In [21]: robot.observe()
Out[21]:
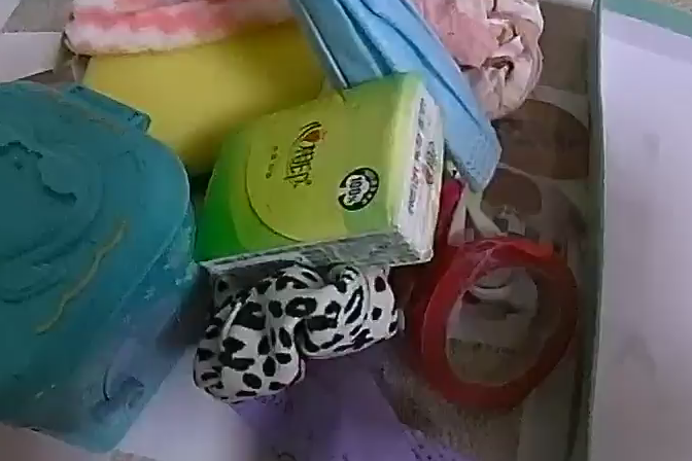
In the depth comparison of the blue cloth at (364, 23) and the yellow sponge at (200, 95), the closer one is the blue cloth.
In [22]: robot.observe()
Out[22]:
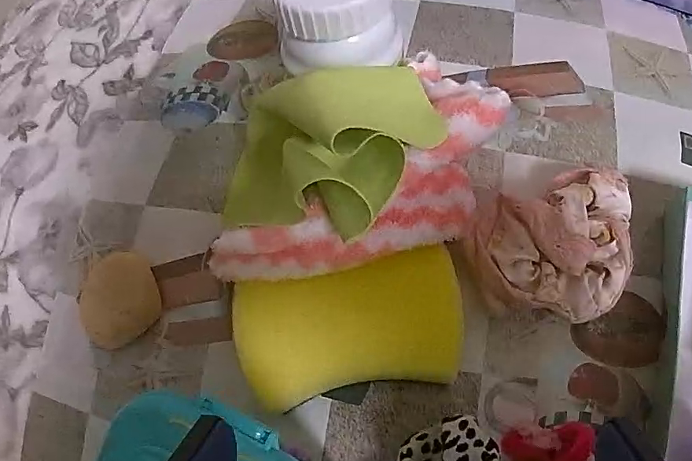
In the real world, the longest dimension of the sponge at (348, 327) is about 3.8 inches.
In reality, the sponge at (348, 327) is 1.9 inches wide.
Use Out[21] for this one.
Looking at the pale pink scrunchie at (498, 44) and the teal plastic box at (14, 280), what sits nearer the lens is the teal plastic box.
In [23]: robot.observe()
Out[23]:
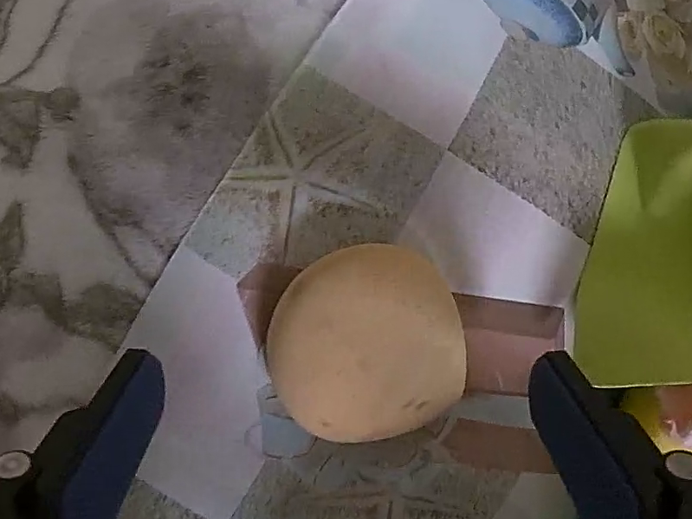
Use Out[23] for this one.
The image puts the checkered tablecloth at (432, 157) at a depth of 5.9 inches.
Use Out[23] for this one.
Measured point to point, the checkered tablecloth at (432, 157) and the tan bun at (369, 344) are 2.3 inches apart.
